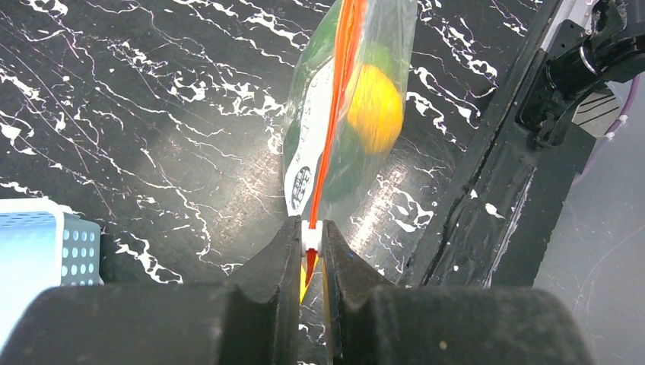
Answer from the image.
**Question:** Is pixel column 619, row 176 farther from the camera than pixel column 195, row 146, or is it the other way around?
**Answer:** Pixel column 619, row 176

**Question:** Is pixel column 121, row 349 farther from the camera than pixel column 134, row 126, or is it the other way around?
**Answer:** Pixel column 134, row 126

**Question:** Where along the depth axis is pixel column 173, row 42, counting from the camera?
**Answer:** 15.6 inches

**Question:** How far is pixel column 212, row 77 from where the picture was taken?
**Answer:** 15.5 inches

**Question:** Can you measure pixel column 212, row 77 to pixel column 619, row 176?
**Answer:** 22.1 inches

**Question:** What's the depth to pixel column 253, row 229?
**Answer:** 14.4 inches

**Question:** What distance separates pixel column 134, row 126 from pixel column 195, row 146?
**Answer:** 2.8 inches

